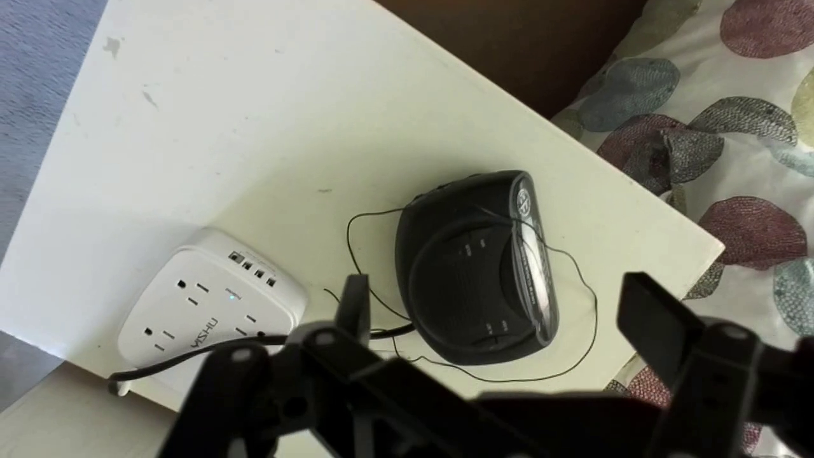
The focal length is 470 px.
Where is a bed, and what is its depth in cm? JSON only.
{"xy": [757, 216], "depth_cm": 54.6}
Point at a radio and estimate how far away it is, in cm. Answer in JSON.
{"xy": [470, 279], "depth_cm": 30.3}
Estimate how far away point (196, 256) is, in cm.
30.6
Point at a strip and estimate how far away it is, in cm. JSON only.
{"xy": [213, 298], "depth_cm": 31.5}
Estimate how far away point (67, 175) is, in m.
0.329
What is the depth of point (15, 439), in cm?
34.7
